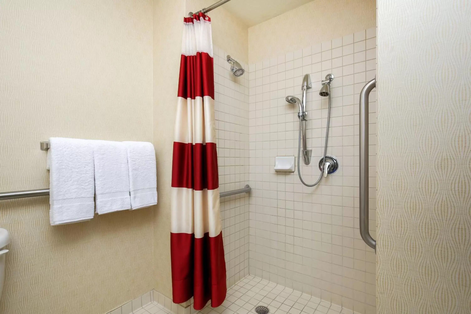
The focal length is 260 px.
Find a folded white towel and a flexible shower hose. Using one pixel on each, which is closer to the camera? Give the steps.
Folded white towel: at (71, 180), depth ≈ 148.7 cm
Flexible shower hose: at (325, 148), depth ≈ 203.6 cm
Compare the depths: 148.7 < 203.6
Closer to the camera: folded white towel
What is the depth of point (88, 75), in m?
1.70
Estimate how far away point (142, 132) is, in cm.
198.9
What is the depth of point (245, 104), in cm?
249.0
